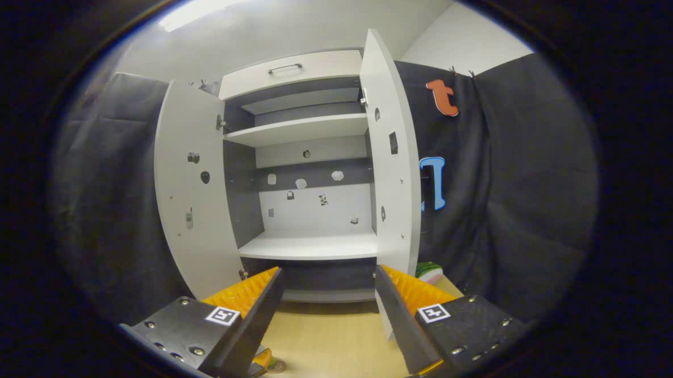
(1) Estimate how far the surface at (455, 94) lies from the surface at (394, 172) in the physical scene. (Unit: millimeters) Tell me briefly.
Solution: Straight-line distance, the surface at (394, 172) to the surface at (455, 94): 1040 mm.
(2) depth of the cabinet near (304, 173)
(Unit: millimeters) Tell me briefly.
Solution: From where the picture was taken, the cabinet near (304, 173) is about 808 mm away.
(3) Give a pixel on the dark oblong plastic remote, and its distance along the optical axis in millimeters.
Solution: I can't tell, because I don't see any dark oblong plastic remote.
